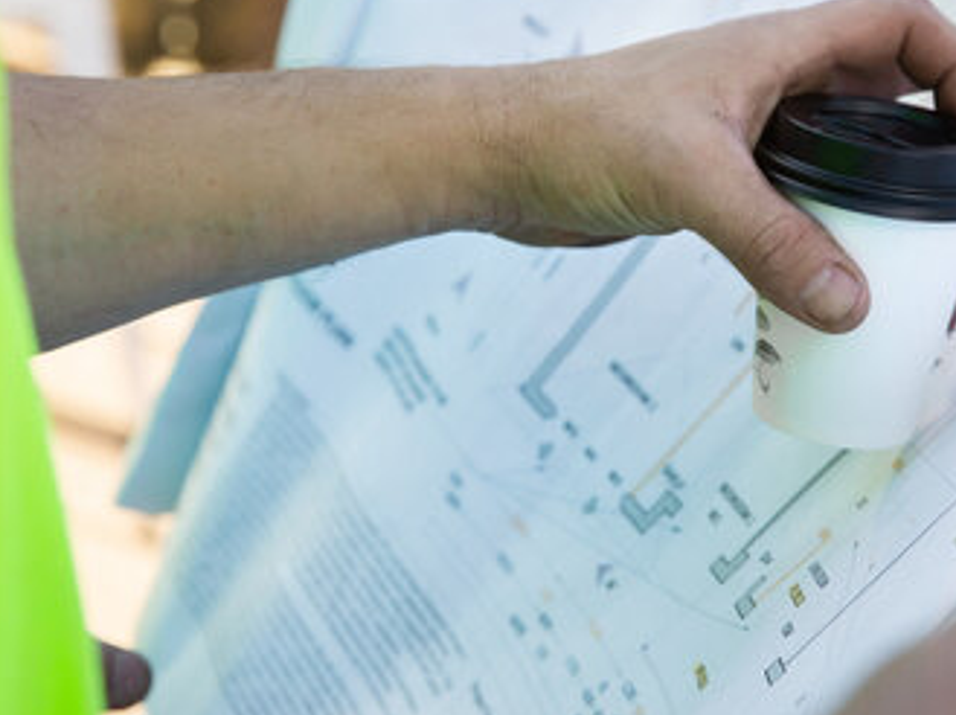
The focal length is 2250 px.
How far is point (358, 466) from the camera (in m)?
1.020
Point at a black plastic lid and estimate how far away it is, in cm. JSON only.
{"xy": [881, 158], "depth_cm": 75.4}
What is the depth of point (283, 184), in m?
0.887
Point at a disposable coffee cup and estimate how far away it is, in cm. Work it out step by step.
Location: (893, 242)
Edges: (841, 446), (899, 106)
Size in pixels = sqrt((899 - 841)^2 + (446 - 106)^2) = 345 px
Actual size ≈ 12.0 cm
Distance = focal length * actual size / size in pixels = 2250 * 12.0 / 345 = 78.3 cm
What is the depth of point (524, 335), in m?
0.977
